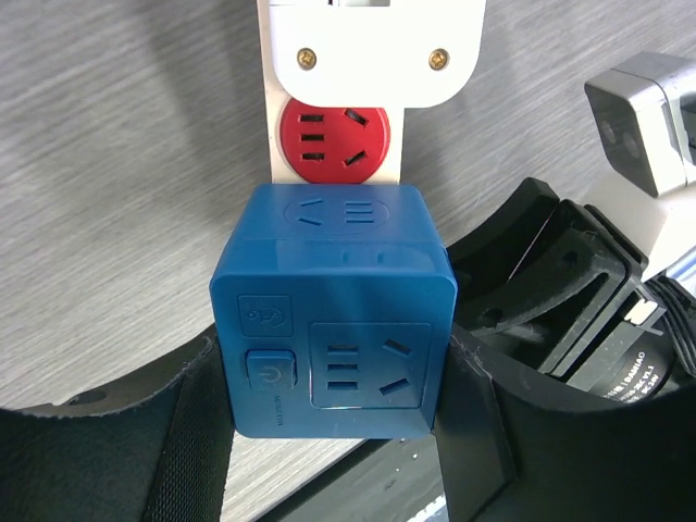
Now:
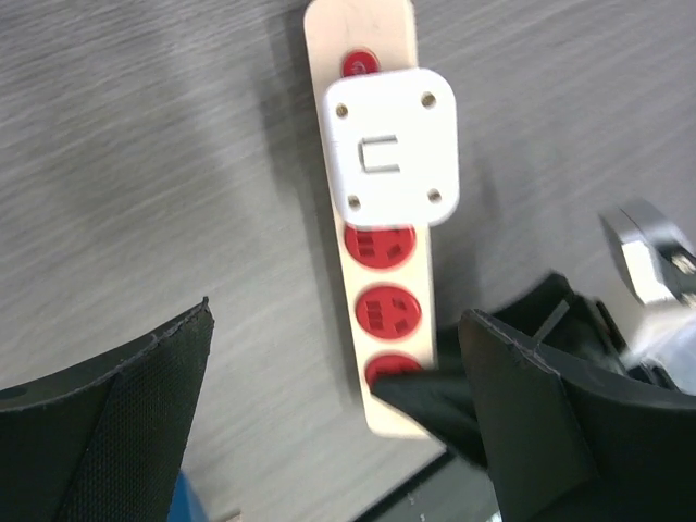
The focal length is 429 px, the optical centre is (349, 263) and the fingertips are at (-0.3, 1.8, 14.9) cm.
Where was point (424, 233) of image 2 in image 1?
[400, 124]
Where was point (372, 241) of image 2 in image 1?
[322, 137]
